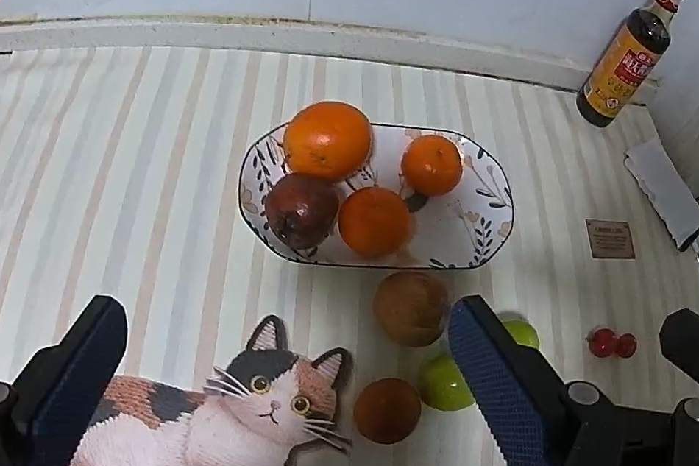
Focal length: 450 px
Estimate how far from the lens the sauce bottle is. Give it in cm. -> 39.2 cm
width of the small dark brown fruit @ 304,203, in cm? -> 6.0 cm
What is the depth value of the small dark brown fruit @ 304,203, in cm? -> 36.9 cm
